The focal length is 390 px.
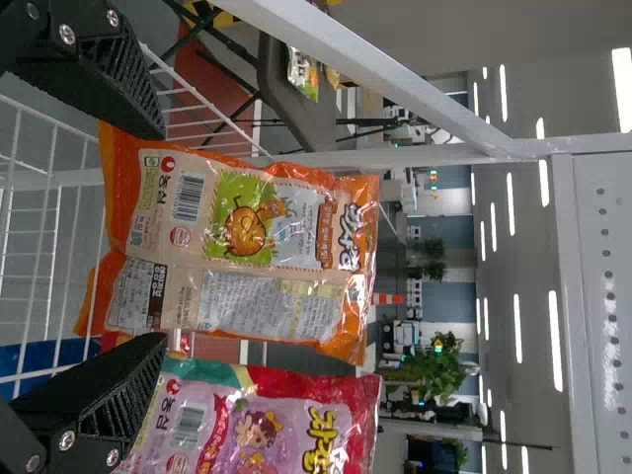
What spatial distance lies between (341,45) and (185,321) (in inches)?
8.53

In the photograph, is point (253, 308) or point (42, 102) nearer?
point (253, 308)

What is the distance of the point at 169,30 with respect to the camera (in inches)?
71.10

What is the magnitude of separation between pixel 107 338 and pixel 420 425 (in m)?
3.746

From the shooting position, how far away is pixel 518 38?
1.988 metres

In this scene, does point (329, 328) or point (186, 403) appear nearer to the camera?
point (186, 403)

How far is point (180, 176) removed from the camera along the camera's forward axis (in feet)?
0.922

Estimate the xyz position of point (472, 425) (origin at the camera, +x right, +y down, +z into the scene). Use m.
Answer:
(1.353, 1.700, 3.436)

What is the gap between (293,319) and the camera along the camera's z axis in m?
0.312

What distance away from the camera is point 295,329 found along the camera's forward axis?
31.6 centimetres

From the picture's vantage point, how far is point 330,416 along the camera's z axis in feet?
1.054

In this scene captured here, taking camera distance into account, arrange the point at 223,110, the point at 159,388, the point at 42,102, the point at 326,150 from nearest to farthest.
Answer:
the point at 159,388 → the point at 42,102 → the point at 326,150 → the point at 223,110

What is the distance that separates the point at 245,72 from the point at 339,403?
2226 mm

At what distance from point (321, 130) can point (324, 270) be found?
130.1 centimetres

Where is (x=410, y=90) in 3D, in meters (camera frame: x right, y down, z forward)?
(0.053, -0.085, 0.227)

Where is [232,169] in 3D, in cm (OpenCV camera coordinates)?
(-6.6, -4.9, 29.4)

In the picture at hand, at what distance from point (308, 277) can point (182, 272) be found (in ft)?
0.314

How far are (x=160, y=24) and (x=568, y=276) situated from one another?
6.521 ft

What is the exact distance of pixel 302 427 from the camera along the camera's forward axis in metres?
0.308

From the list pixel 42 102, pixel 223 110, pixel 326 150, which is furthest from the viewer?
pixel 223 110

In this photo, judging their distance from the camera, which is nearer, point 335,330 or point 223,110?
point 335,330

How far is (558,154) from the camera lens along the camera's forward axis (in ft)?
1.019

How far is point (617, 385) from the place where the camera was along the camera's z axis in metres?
0.277
